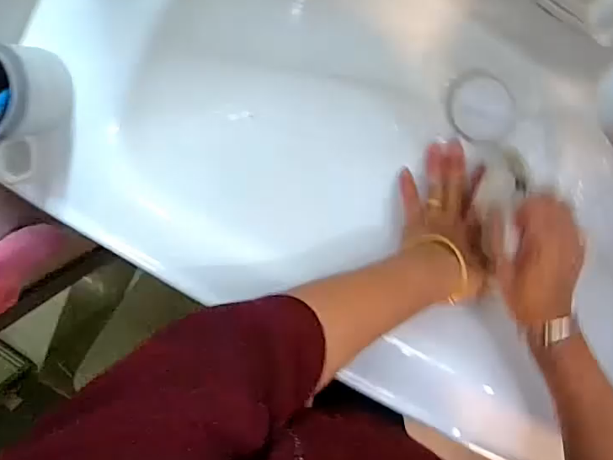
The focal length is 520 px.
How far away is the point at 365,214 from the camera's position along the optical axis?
0.510 metres

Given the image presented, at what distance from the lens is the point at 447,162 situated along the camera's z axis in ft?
1.712

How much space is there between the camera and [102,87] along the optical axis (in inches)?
15.99

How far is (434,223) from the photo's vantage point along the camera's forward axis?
496 millimetres

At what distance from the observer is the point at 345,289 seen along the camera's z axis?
0.382m

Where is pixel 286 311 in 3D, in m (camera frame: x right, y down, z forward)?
(-0.011, 0.048, 0.306)

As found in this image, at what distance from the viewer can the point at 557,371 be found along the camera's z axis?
390mm

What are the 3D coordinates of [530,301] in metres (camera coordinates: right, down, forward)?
(0.193, 0.060, 0.413)

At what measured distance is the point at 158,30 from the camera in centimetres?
40.3

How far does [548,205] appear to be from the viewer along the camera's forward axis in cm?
41.0

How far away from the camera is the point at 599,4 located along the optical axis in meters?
0.227

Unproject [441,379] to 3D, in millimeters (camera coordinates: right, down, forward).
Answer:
(127, 136, 455)
